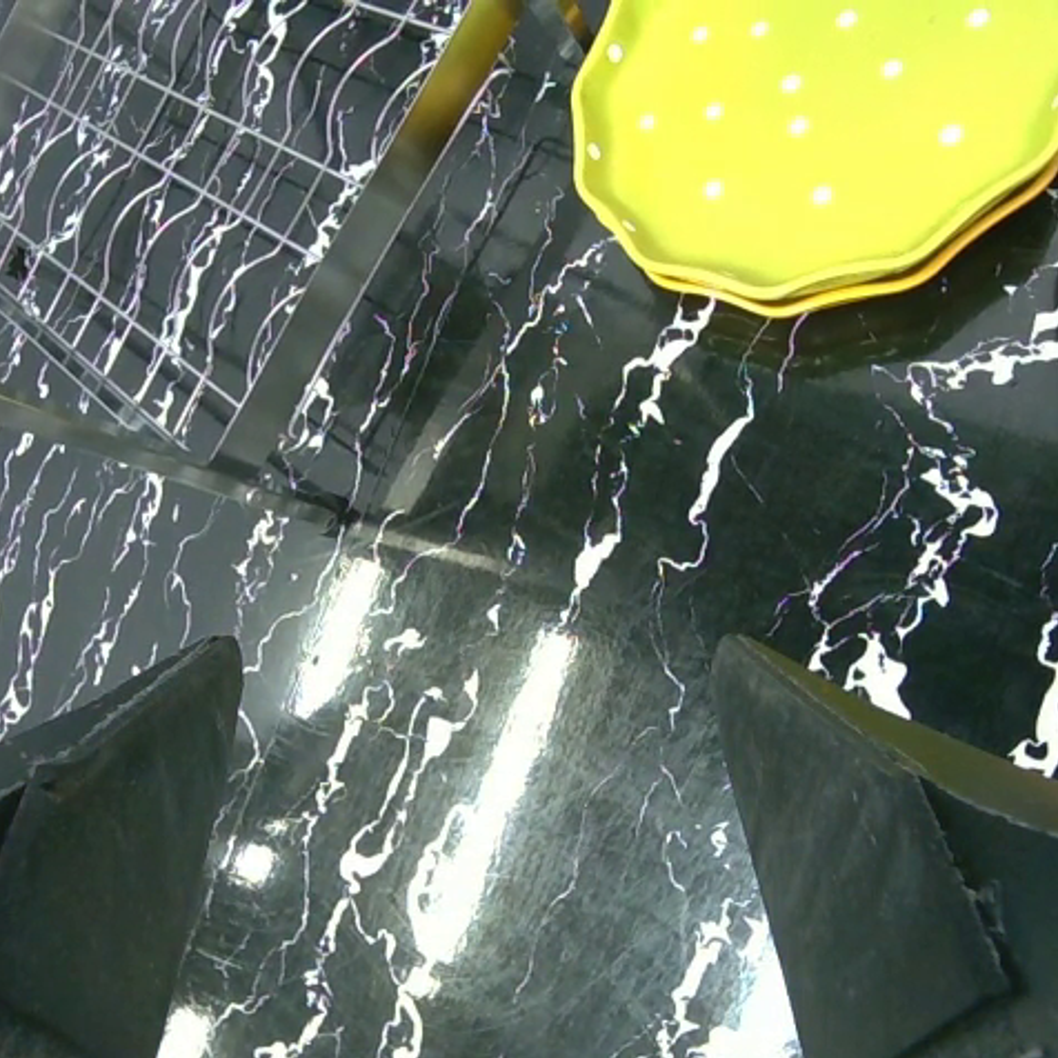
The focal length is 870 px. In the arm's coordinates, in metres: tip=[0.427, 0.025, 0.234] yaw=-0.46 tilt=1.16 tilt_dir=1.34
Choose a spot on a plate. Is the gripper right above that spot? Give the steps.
Plate: pixel (774, 150)
Where the gripper would land: (740, 707)
Gap right in the image ≈ 0.036 m
Gap up in the image ≈ 0.215 m
Image right, in the arm's axes = (cos(yaw), sin(yaw)) = (cos(-0.46), sin(-0.46)) = (0.896, -0.444)
Image up, in the arm's axes = (-sin(yaw), cos(yaw)) = (0.444, 0.896)
Move = gap right × image right + gap up × image up = 0.036 × (0.896, -0.444) + 0.215 × (0.444, 0.896) = (0.128, 0.177) m
New position = tip + move = (0.427, 0.025) + (0.128, 0.177) = (0.555, 0.202) m
Distance to move = √(0.128² + 0.177²) = 0.218 m
Lined up (within 0.02 m)? 0.218 ≥ 0.02, so no
